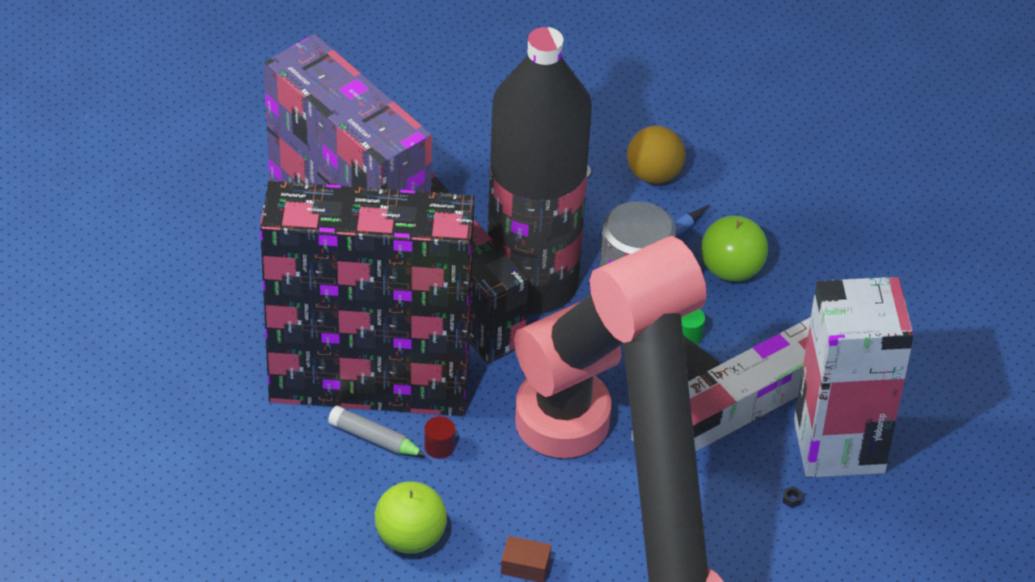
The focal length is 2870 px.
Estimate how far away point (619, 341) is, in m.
2.391
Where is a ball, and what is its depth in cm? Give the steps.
Location: (656, 154)
Endpoints: (643, 180), (669, 129)
Apparent size = sqrt((669 - 643)^2 + (180 - 129)^2) = 57 px
Actual size ≈ 5.5 cm
Distance = focal length * actual size / apparent size = 2870 * 5.5 / 57 = 276.9 cm
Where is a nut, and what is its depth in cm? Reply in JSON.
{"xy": [792, 492], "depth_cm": 254.4}
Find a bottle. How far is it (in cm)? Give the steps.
Location: (540, 171)
Endpoints: (490, 167), (586, 173)
Apparent size = sqrt((586 - 490)^2 + (173 - 167)^2) = 96 px
Actual size ≈ 8.6 cm
Distance = focal length * actual size / apparent size = 2870 * 8.6 / 96 = 257.1 cm
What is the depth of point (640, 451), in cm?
230.8
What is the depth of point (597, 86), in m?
2.883
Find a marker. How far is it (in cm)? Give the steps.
Location: (372, 432)
Endpoints: (331, 413), (424, 454)
Apparent size = sqrt((424 - 331)^2 + (454 - 413)^2) = 102 px
Actual size ≈ 9.3 cm
Distance = focal length * actual size / apparent size = 2870 * 9.3 / 102 = 261.7 cm
